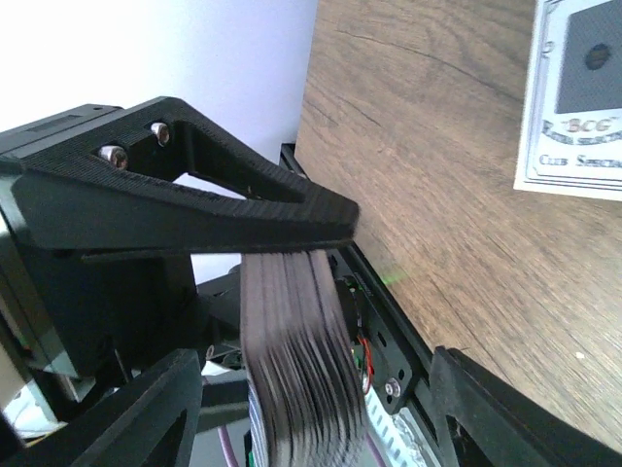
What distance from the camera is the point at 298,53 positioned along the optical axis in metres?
0.514

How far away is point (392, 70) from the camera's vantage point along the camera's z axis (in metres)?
0.310

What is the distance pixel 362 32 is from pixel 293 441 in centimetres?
35.7

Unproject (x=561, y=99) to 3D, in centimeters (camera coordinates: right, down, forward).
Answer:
(11.0, -5.8, 16.4)

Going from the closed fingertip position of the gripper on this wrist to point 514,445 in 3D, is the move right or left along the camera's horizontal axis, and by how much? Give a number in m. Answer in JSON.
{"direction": "right", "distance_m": 0.030}

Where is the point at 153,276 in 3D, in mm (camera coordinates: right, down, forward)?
(-59, 16, 142)

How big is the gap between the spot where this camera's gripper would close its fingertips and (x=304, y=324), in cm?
2.7

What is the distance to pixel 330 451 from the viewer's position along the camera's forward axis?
8.1 centimetres

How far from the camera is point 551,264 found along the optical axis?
194 mm

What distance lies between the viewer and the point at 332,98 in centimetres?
41.1

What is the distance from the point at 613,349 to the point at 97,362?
8.29 inches

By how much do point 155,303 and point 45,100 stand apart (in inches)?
17.03

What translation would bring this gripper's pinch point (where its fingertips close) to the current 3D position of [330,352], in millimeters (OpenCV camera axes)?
(3, -11, -21)

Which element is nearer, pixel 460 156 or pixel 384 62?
pixel 460 156

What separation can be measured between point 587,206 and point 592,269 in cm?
2.9

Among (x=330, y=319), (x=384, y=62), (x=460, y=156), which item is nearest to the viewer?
(x=330, y=319)

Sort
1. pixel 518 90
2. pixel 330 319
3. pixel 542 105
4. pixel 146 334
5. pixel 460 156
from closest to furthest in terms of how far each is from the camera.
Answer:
pixel 330 319 → pixel 146 334 → pixel 542 105 → pixel 518 90 → pixel 460 156

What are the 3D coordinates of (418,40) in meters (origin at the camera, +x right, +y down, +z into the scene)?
(0.080, -0.142, 0.276)

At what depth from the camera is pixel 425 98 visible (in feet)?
0.900

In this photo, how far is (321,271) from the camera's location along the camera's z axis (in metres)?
0.088

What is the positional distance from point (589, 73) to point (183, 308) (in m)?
0.195

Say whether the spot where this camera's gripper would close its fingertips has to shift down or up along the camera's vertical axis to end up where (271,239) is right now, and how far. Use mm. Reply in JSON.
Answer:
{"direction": "up", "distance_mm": 33}

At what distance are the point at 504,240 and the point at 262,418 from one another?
0.639ft

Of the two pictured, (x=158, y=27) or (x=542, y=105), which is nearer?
(x=542, y=105)

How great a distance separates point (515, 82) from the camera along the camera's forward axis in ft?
0.673

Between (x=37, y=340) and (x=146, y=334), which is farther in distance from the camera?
(x=146, y=334)

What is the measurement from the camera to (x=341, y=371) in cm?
7.5
